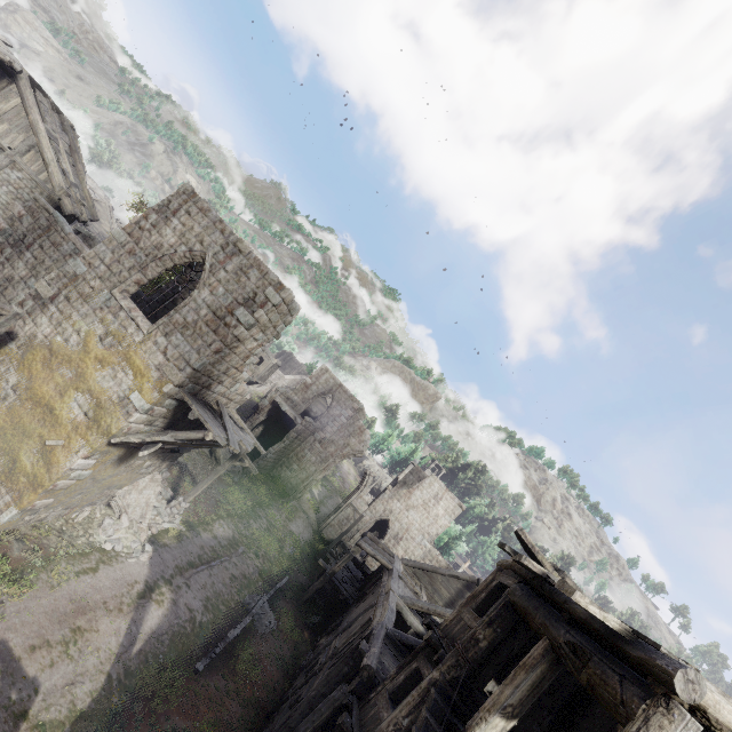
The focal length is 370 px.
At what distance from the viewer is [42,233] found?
14469 mm

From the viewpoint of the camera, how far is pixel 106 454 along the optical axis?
39.1 ft

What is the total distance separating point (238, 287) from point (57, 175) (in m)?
15.2

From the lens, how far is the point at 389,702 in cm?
859

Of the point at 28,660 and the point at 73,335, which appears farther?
the point at 73,335

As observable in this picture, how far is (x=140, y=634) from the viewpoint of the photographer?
11859 mm

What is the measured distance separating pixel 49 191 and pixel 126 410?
15149 millimetres

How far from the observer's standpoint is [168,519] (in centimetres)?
1708

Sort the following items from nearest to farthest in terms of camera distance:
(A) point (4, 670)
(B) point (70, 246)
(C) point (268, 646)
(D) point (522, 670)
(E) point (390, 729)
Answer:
(D) point (522, 670) → (E) point (390, 729) → (A) point (4, 670) → (B) point (70, 246) → (C) point (268, 646)

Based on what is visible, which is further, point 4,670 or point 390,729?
point 4,670

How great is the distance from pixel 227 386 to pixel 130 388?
359 centimetres

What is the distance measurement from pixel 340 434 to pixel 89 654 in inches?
1012

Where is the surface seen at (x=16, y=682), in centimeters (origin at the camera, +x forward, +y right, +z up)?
(850, -811, -734)

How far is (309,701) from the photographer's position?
11.6 meters

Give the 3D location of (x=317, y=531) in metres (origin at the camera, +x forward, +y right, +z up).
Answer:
(32.38, -4.30, -14.62)

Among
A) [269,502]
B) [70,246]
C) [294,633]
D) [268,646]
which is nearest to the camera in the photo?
[70,246]

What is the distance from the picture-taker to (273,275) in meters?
12.7

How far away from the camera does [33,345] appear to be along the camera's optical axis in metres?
11.9

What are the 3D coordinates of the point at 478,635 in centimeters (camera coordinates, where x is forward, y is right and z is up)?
(784, 241, -577)

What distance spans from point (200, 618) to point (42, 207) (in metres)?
17.6

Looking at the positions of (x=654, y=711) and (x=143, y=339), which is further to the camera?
(x=143, y=339)

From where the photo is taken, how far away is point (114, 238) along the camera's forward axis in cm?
1294

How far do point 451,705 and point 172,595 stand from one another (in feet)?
39.3
